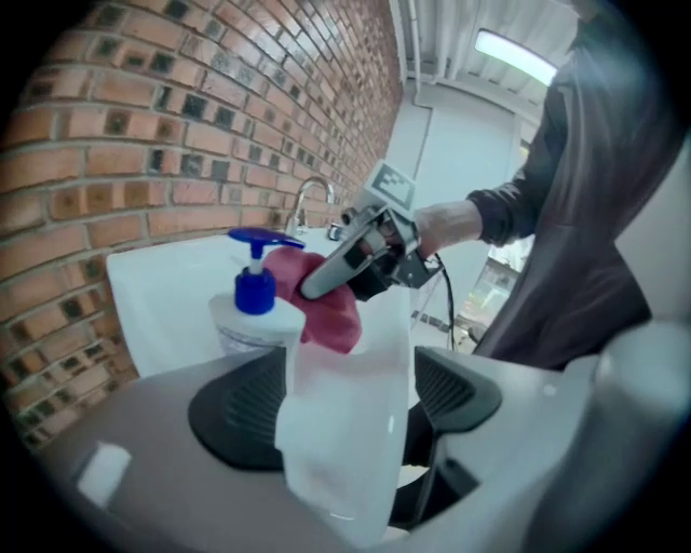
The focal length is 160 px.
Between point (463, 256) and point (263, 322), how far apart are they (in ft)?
6.356

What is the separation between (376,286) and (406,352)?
0.428 feet

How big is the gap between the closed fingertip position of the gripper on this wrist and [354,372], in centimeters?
11.5

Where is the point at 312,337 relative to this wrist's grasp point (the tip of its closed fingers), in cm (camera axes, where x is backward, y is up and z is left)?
(-4.7, -1.2, 4.3)

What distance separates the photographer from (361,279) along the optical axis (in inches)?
8.72

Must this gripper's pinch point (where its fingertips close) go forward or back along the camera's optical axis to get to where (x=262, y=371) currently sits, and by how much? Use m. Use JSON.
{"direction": "back", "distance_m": 0.048}

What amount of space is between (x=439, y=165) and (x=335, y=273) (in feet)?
6.072

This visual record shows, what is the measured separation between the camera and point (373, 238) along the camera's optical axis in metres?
0.169

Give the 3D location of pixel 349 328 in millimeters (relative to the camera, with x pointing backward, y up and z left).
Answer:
(-160, -56, -2)

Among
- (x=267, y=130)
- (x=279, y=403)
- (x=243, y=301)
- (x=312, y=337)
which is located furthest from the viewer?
(x=267, y=130)

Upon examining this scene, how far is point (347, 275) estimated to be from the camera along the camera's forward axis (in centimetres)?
16.0

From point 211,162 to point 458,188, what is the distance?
1.884m

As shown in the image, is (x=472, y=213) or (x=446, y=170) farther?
(x=446, y=170)

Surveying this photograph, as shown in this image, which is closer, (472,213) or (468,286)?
(472,213)

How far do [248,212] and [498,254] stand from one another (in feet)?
7.599

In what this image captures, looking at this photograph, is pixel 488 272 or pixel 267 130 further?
pixel 488 272

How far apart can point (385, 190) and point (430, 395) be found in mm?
184

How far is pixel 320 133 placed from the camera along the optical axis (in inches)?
21.22

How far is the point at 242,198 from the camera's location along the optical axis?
1.280ft

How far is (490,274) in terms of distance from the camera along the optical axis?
1591mm

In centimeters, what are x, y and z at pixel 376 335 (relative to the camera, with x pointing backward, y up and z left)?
(-27.9, -11.1, -5.2)

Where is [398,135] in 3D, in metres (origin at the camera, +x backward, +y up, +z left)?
(-1.360, 1.443, -0.542)

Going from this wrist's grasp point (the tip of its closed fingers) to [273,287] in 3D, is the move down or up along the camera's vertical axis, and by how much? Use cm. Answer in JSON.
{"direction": "up", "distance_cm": 4.3}

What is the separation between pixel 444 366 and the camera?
6.3 cm

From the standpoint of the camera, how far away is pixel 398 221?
161 mm

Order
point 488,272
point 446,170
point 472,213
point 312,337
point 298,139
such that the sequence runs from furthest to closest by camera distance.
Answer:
point 488,272
point 446,170
point 298,139
point 472,213
point 312,337

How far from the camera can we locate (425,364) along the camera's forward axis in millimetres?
76
